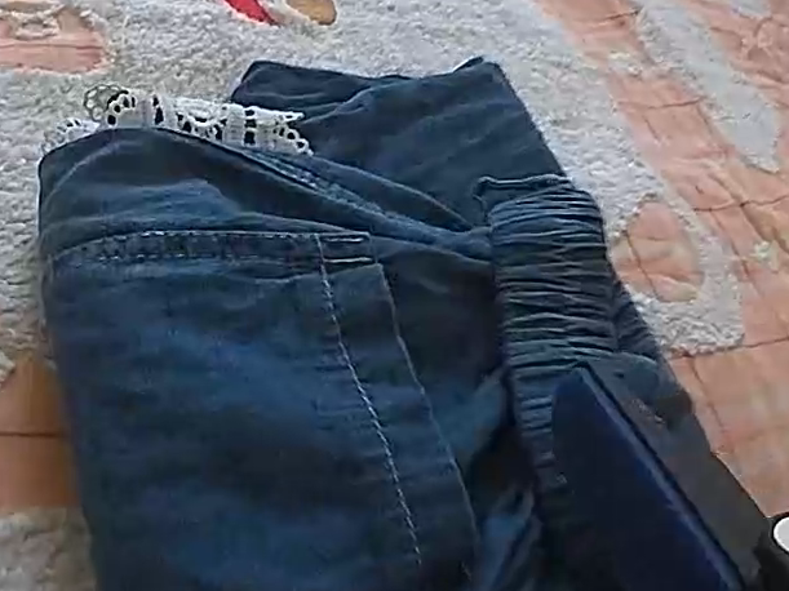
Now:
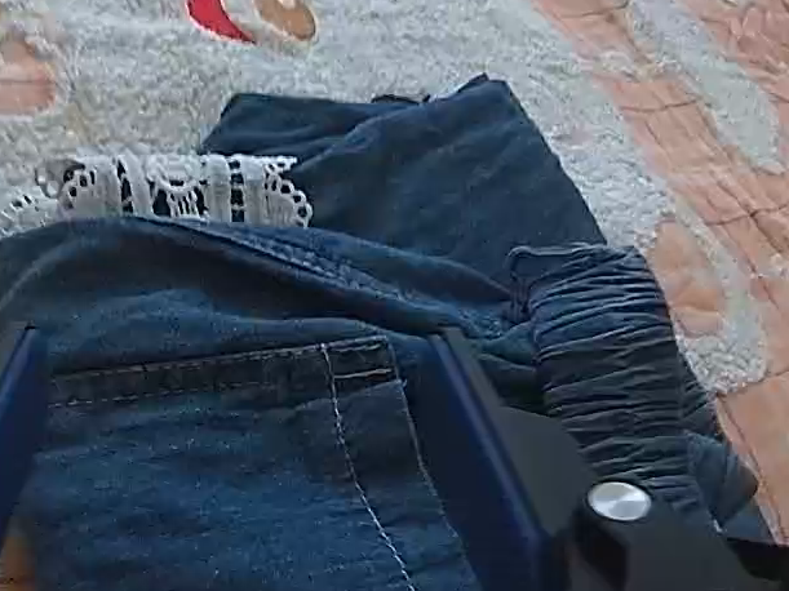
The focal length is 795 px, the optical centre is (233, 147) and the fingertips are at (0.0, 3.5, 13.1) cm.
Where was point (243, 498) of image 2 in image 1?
[241, 350]
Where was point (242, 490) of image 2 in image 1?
[240, 344]
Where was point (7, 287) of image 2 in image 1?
[56, 180]
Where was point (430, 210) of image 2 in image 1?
[418, 167]
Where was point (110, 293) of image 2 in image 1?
[142, 182]
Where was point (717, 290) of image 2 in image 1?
[695, 266]
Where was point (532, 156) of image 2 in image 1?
[515, 128]
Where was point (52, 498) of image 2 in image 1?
[80, 336]
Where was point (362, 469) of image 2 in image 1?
[345, 329]
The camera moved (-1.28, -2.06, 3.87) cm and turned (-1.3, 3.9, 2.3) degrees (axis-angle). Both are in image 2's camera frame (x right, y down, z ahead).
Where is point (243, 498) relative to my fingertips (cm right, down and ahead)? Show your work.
Match in image 1: (241, 350)
Lens distortion: too large to triangulate
Depth ≈ 13.6 cm
Right of the camera ≈ 0.2 cm
Down from the camera ≈ 6.5 cm
From the fingertips = (right, down, depth) - fingertips = (0.2, 6.5, 13.6) - (0.0, 3.5, 13.1) = (0.2, 3.0, 0.5) cm
Would the fingertips close on that exact spot? no
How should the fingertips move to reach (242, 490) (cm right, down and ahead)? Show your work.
Match in image 1: (240, 344)
Lens distortion: too large to triangulate
Depth ≈ 13.7 cm
Right of the camera ≈ 0.2 cm
Down from the camera ≈ 6.4 cm
From the fingertips = (right, down, depth) - fingertips = (0.2, 6.4, 13.7) - (0.0, 3.5, 13.1) = (0.2, 2.9, 0.6) cm
Would the fingertips close on that exact spot? no
